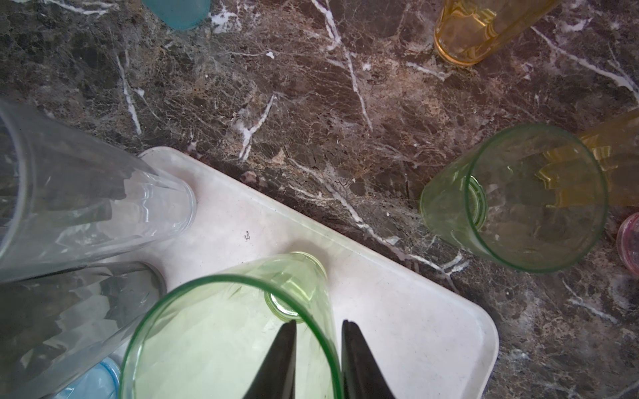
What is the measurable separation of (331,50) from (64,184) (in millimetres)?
234

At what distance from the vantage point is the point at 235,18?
0.24m

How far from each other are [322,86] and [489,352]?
0.29 m

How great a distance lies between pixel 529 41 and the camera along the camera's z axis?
0.23 metres

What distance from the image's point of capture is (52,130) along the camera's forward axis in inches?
4.16

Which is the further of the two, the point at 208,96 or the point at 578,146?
the point at 208,96

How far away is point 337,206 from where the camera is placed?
226 mm

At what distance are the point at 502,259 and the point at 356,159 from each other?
0.14 meters

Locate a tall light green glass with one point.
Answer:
(225, 328)

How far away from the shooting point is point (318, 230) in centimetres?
22.0

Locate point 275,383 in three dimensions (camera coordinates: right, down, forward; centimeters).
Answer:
(-1.1, 4.6, 6.3)

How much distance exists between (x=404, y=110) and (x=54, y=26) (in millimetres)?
381

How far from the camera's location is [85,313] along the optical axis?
0.14 metres

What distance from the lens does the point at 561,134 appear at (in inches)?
5.26

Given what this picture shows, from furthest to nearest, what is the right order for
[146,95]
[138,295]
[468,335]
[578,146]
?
[146,95], [468,335], [138,295], [578,146]

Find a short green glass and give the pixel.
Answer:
(515, 206)

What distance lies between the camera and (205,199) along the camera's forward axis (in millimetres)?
225

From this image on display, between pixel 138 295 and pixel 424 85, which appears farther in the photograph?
pixel 424 85

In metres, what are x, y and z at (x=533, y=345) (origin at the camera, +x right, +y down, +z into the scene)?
(0.210, 0.127, 0.216)
